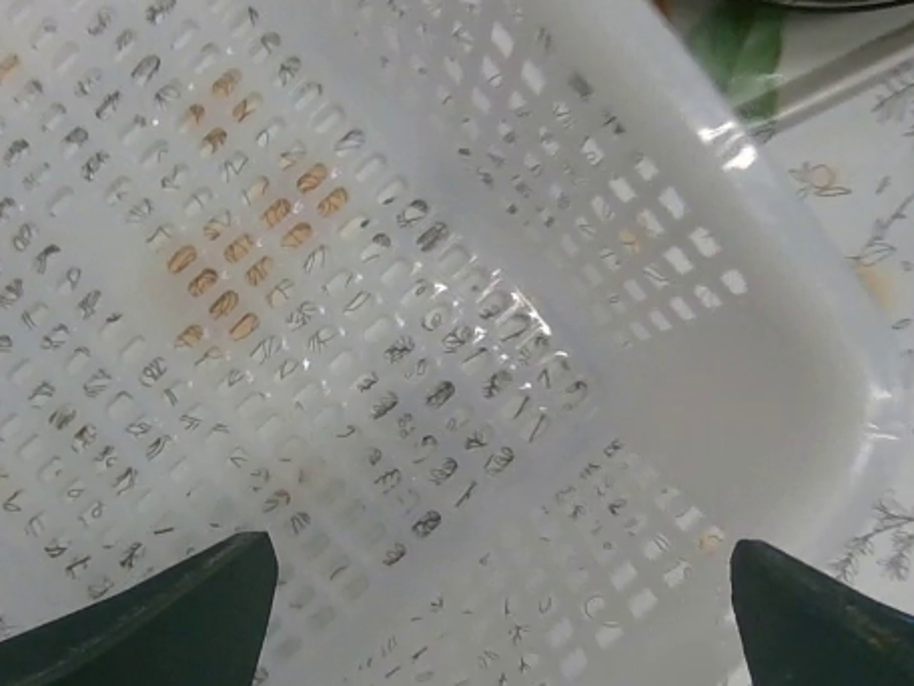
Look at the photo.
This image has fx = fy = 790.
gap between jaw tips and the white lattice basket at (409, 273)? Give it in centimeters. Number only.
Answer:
13.4
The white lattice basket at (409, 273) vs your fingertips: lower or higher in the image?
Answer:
higher
